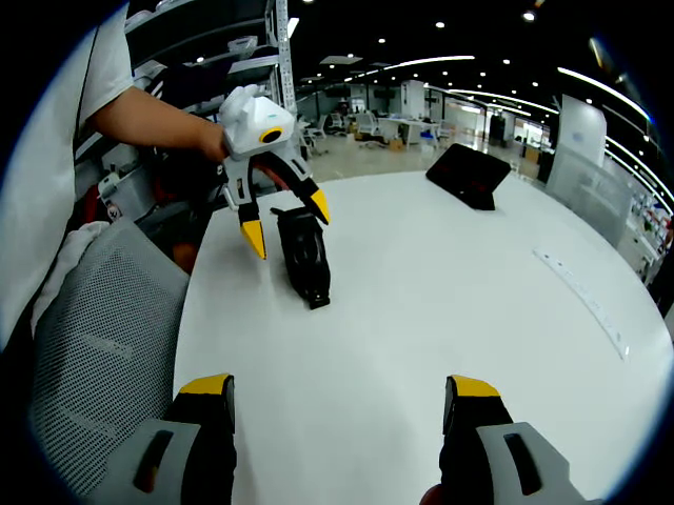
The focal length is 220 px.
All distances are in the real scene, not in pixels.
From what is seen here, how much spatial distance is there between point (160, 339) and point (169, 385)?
0.207ft

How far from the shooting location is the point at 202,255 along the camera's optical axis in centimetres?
35.5

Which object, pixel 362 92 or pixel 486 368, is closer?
pixel 486 368

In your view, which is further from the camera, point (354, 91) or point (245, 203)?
point (354, 91)

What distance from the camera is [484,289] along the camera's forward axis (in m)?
0.246

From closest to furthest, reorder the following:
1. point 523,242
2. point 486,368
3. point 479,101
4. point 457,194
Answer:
point 486,368, point 523,242, point 457,194, point 479,101

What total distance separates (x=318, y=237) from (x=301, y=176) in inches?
3.63

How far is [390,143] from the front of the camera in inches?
147.37

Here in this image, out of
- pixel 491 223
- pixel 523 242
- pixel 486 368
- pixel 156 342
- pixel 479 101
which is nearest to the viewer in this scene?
pixel 486 368

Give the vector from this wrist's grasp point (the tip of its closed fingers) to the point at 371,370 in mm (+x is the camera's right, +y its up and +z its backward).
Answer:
(24, -33, -62)

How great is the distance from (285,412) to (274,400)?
0.017 metres

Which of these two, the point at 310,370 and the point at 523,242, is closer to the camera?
the point at 310,370

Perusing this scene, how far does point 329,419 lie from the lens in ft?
0.507

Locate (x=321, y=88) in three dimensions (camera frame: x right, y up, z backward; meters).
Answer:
(-0.474, 4.482, -4.258)

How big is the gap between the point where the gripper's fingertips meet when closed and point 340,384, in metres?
0.069

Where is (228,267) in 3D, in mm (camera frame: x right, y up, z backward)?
(-177, -1, -320)

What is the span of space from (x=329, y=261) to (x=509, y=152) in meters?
6.146

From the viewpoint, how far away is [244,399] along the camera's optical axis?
168 millimetres

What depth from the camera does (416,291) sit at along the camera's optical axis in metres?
0.256

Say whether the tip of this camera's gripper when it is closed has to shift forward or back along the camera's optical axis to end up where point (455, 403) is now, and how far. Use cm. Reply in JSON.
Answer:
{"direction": "back", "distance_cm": 4.8}

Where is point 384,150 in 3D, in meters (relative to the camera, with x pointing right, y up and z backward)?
(0.821, 2.163, -3.681)

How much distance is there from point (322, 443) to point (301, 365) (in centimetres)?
7.9

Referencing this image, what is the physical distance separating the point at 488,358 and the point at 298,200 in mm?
468

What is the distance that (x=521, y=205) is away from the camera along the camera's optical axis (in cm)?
44.2

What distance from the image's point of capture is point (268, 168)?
273 mm

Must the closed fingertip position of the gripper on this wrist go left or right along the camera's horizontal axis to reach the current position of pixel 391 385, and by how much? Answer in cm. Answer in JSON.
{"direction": "right", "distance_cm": 4.1}

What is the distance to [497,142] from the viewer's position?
4.024m
